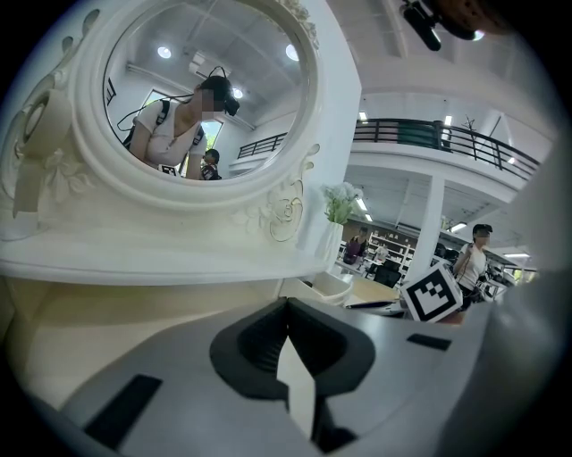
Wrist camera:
From where this photo was taken, how far away is the spot at pixel (x=273, y=286)? [m]

0.252 meters

How far is the spot at pixel (x=379, y=171) from the spot at pixel (x=374, y=181)? [m]

0.674 meters

At what distance from the camera does the spot at pixel (x=374, y=181) appear? [m]

2.814 meters

Please give distance of the spot at pixel (x=179, y=246) from the spot at pixel (x=273, y=286). [m]

0.182 meters

Give the depth of the spot at pixel (x=301, y=188) relative to the camera. [m]

0.364 meters

How far is the spot at pixel (x=179, y=246) from me, looking through this camera? [m]

0.180 meters

i need the depth for the spot at pixel (x=249, y=215)
[m]

0.275 meters

